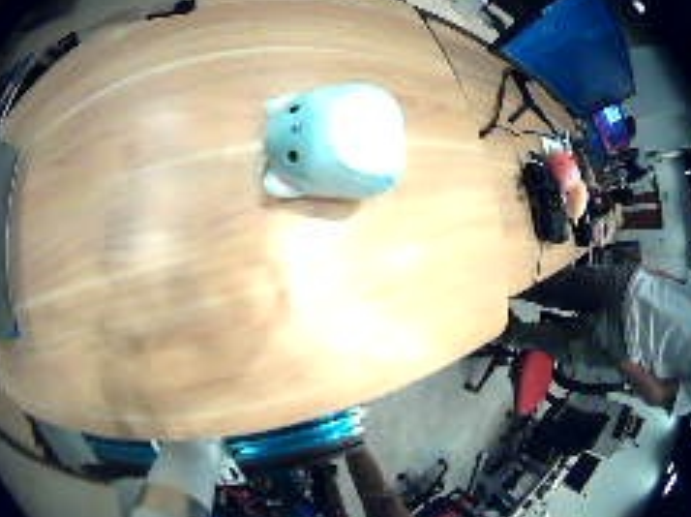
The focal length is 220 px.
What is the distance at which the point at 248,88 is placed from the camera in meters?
0.205

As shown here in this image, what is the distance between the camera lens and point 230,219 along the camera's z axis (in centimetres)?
20.3

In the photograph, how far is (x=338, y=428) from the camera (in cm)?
31.2

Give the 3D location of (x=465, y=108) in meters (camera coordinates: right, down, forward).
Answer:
(0.219, -0.265, 0.311)

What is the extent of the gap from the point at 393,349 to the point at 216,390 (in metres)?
0.214

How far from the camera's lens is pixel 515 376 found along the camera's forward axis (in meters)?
0.924

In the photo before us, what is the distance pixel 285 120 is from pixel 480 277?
32.9 centimetres

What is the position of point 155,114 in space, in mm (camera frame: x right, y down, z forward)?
(-225, -173, 170)

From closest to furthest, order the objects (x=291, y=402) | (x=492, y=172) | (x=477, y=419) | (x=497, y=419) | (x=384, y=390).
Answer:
1. (x=291, y=402)
2. (x=384, y=390)
3. (x=492, y=172)
4. (x=477, y=419)
5. (x=497, y=419)

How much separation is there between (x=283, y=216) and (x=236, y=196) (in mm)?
54

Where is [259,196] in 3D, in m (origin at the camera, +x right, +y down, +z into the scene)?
(-0.089, -0.065, 0.212)

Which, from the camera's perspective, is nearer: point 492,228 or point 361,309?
point 361,309

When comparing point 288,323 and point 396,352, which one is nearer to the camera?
point 288,323

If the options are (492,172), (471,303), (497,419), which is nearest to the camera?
(471,303)

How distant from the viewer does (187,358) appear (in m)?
0.186

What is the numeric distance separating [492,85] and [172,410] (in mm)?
911

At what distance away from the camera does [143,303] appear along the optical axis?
0.564 feet

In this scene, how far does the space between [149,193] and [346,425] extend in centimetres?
43.9

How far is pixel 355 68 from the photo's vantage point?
0.247 m

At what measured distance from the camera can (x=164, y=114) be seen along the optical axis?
0.174 meters

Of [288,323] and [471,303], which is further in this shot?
[471,303]

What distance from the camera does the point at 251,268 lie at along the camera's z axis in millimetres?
209

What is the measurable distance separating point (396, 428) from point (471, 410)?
2.365 ft
